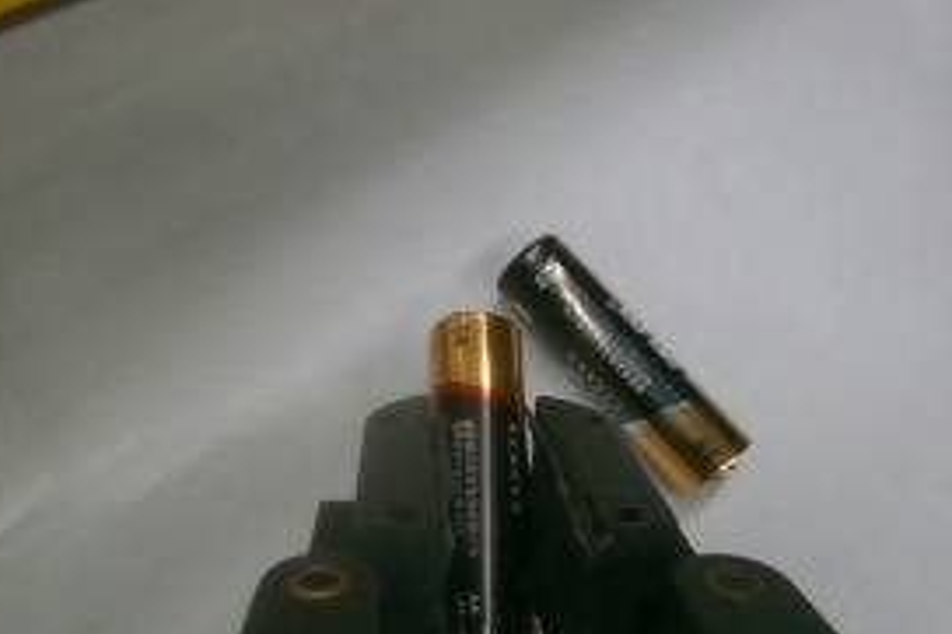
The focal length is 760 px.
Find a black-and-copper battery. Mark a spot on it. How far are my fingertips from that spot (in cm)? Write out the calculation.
Where the fingertips would meet: pixel (474, 467), depth ~ 11.4 cm
Black-and-copper battery: pixel (691, 443), depth ~ 12.4 cm
Ahead = object depth - fingertip depth = 12.4 - 11.4 = 1.0 cm
Right of the fingertips ~ 3.6 cm
Down from the fingertips ~ -0.3 cm
Total distance = sqrt(ahead**2 + right**2 + down**2) = sqrt(1.0**2 + 3.6**2 + (-0.3)**2) = 3.7 cm
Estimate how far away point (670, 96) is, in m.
0.169
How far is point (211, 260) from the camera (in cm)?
13.3
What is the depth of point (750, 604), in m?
0.067
